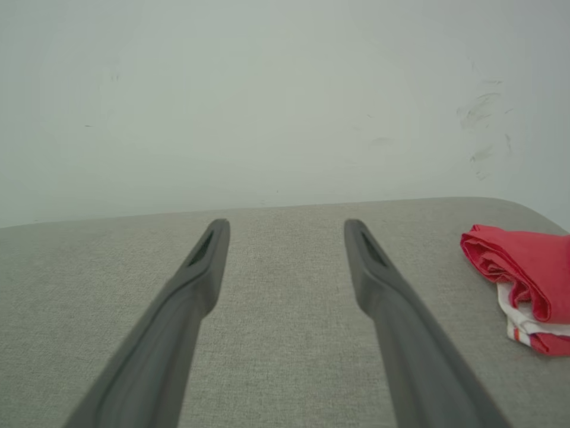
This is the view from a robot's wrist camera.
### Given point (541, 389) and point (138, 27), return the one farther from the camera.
point (138, 27)

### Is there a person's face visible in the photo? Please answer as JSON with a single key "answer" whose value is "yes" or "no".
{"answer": "no"}

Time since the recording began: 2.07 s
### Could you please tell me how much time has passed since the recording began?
2.07 s have passed since the recording began.

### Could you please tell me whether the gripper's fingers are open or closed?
The gripper's fingers are open, with a gap between them.

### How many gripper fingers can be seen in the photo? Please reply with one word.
Two

